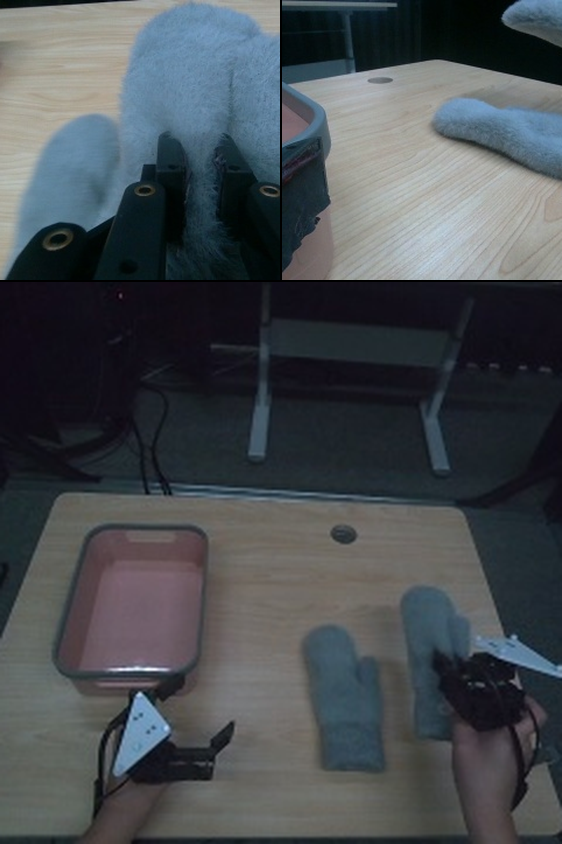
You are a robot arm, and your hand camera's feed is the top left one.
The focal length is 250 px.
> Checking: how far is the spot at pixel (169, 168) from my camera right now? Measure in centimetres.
8.1 cm
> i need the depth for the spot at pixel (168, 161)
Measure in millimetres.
84 mm
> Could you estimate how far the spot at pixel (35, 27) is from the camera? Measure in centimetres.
48.1 cm
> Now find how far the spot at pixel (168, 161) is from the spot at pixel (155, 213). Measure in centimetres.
2.4 cm
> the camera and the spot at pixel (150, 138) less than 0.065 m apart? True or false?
false
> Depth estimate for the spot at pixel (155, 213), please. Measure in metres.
0.063 m
